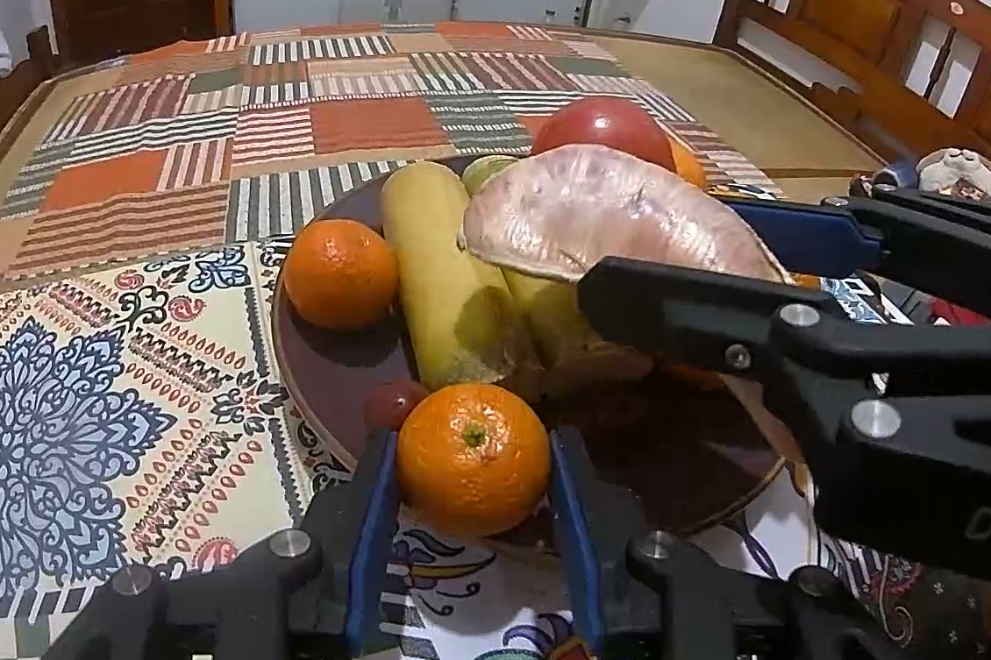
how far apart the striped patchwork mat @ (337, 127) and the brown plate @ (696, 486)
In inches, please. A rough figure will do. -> approx. 27 inches
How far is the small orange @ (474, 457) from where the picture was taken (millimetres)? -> approx. 103 millimetres
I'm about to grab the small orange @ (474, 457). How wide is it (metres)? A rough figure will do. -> approx. 0.03 metres
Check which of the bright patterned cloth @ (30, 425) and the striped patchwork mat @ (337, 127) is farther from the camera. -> the striped patchwork mat
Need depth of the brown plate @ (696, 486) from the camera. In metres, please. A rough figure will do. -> approx. 0.14 metres
